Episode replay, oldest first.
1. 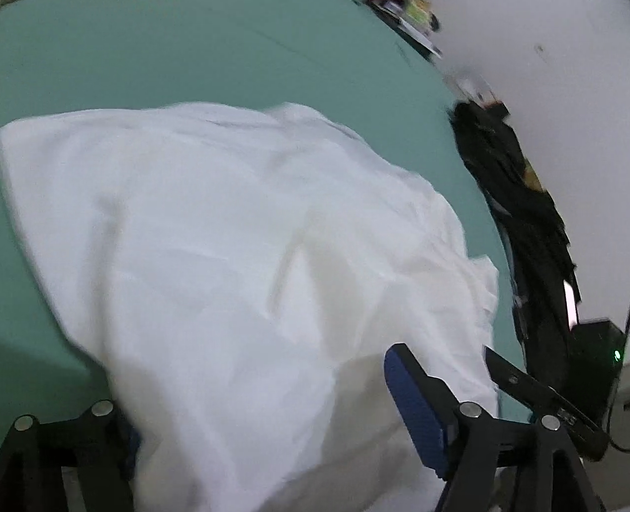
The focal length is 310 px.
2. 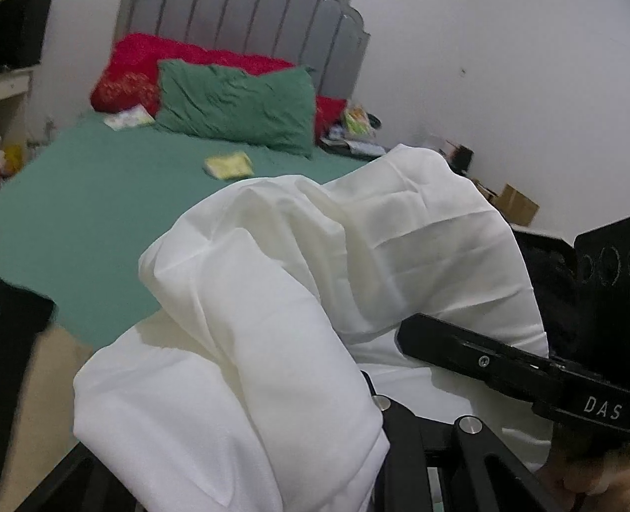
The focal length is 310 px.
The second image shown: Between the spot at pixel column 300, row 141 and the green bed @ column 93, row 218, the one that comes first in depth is the green bed @ column 93, row 218.
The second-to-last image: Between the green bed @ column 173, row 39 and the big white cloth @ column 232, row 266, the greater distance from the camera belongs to the green bed.
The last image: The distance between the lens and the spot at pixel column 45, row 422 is 0.147 meters.
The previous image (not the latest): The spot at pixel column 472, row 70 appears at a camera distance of 1.744 meters.
